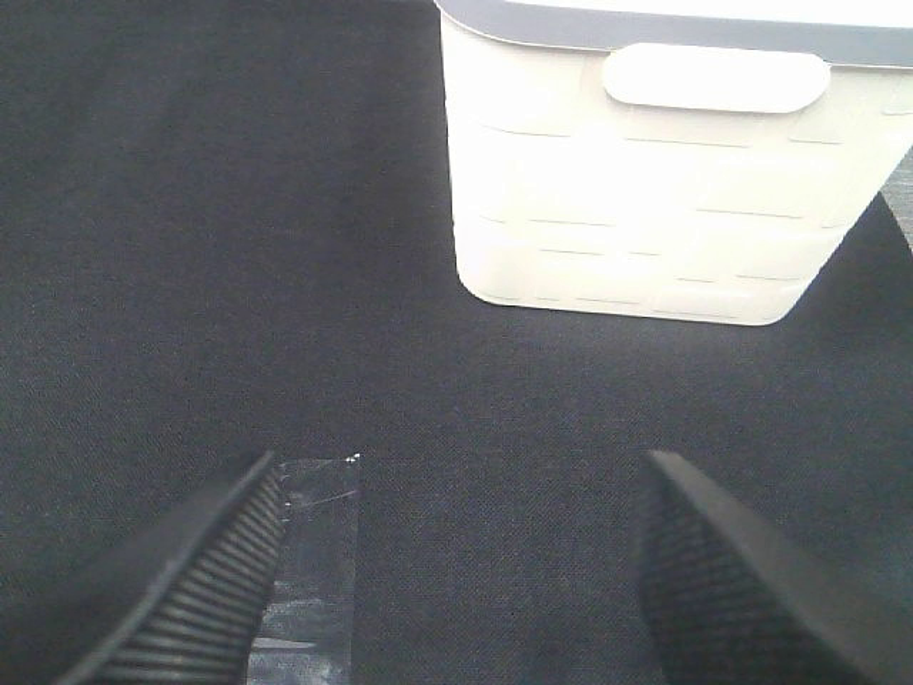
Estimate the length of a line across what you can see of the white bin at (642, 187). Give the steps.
Real size ≈ 20.1 cm
Opposite edges: (450, 162), (899, 162)
Size in pixels = 899 − 450 = 449 px
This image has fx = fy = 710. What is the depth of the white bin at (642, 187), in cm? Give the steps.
Distance from the camera = focal length × real size / size in pixels = 710 × 20.1 / 449 = 31.8 cm
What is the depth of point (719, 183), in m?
0.336
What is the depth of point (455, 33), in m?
0.280
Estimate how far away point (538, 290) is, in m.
0.428
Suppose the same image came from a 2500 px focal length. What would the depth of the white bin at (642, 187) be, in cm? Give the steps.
Distance from the camera = focal length × real size / size in pixels = 2500 × 20.1 / 449 = 111.9 cm
